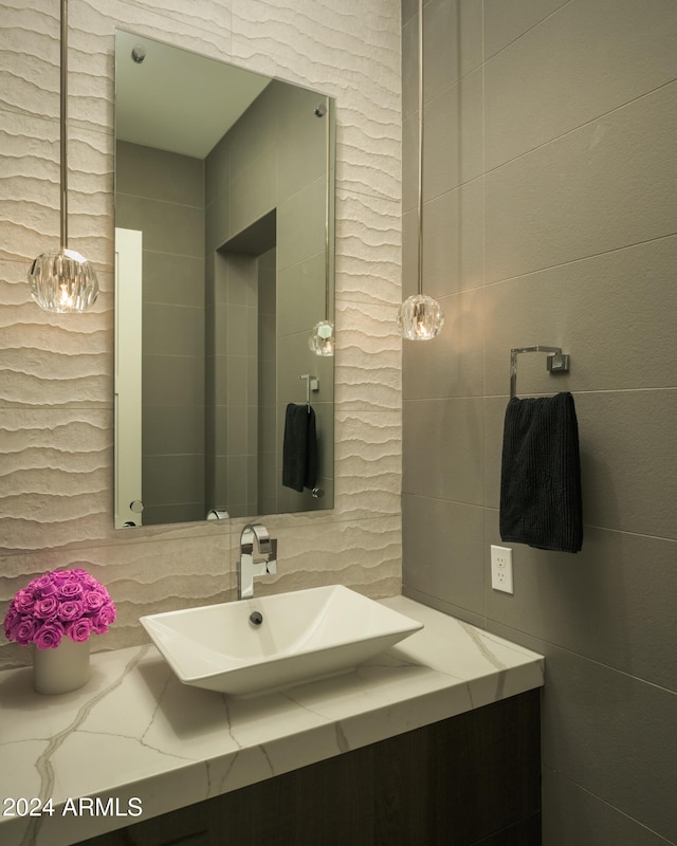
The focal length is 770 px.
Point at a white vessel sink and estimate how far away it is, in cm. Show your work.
Location: (276, 638)
Edges: (160, 650), (422, 625)
Apparent span = √((422 − 160)² + (650 − 625)²) = 263 px
True span ≈ 57.0 cm
Depth = focal length × true span ÷ apparent span = 770 × 57.0 ÷ 263 = 166.9 cm
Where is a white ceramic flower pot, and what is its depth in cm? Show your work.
Location: (60, 667)
Edges: (33, 684), (88, 650)
Apparent span = √((88 − 33)² + (684 − 650)²) = 65 px
True span ≈ 12.7 cm
Depth = focal length × true span ÷ apparent span = 770 × 12.7 ÷ 65 = 150.4 cm
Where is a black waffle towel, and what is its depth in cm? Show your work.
Location: (541, 475)
Edges: (541, 397), (543, 547)
Apparent span = √((543 − 541)² + (547 − 397)²) = 150 px
True span ≈ 30.8 cm
Depth = focal length × true span ÷ apparent span = 770 × 30.8 ÷ 150 = 158.1 cm
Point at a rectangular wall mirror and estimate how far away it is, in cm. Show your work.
Location: (217, 284)
Edges: (217, 60), (221, 513)
Apparent span = √((221 − 217)² + (513 − 60)²) = 453 px
True span ≈ 108.0 cm
Depth = focal length × true span ÷ apparent span = 770 × 108.0 ÷ 453 = 183.6 cm
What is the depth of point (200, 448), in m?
1.832
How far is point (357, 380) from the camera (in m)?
2.070
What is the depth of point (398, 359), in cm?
213.0
